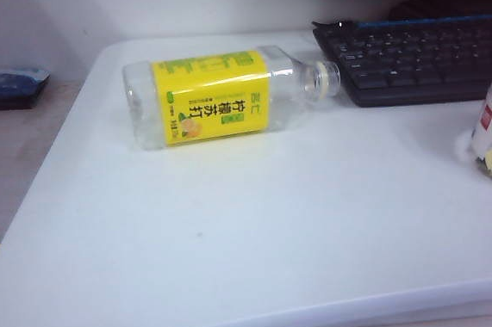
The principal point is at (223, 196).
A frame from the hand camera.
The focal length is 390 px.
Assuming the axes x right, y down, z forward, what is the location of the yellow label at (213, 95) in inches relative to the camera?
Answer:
(-0.3, -3.0, 11.5)
